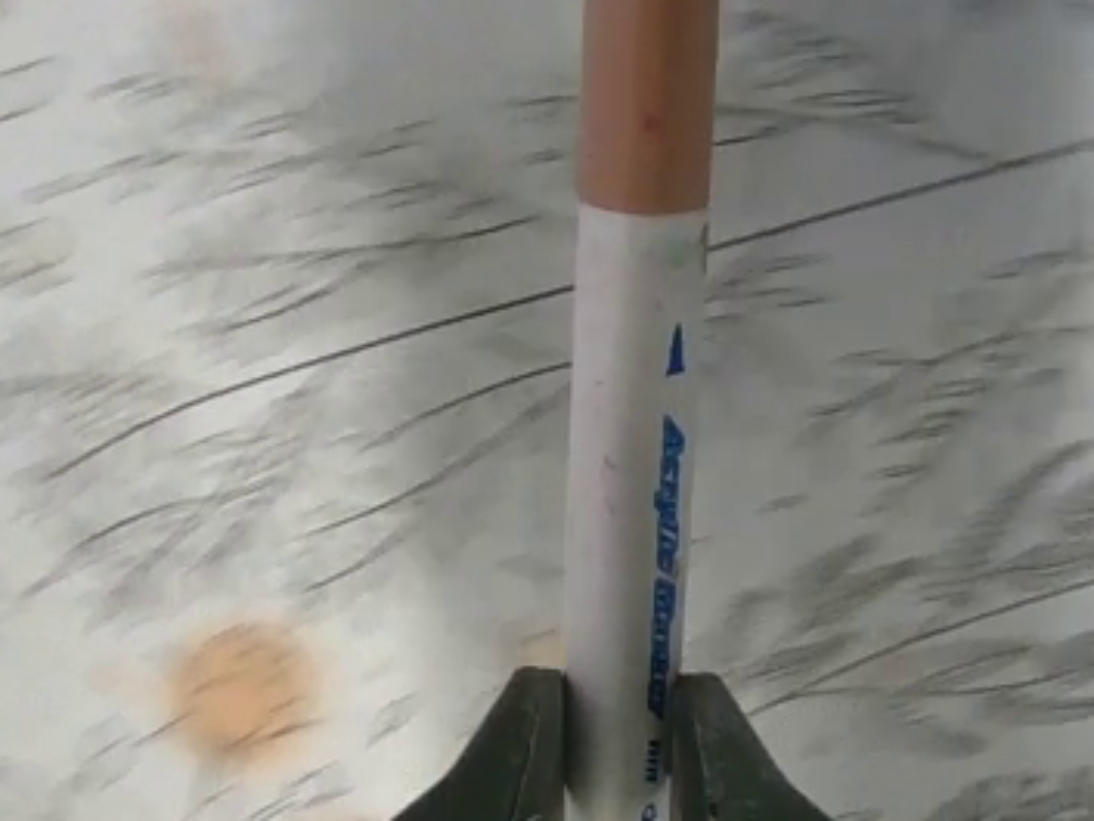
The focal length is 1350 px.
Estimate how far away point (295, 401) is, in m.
0.171
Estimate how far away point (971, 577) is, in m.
0.170
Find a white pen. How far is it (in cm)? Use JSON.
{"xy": [636, 487], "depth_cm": 13.1}
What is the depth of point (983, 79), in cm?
15.0
